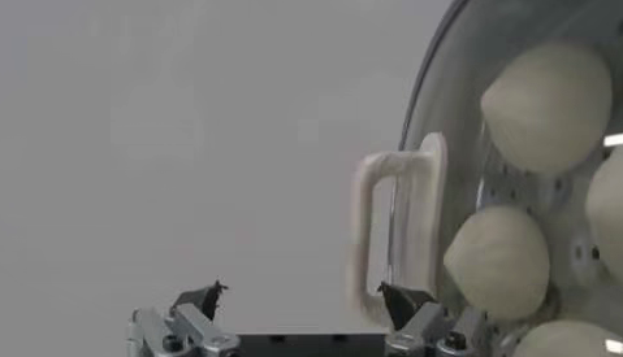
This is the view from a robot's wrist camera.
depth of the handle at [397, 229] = 339 millimetres.
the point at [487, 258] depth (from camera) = 282 millimetres.
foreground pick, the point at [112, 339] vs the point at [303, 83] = The point at [112, 339].
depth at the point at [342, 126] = 608 millimetres.
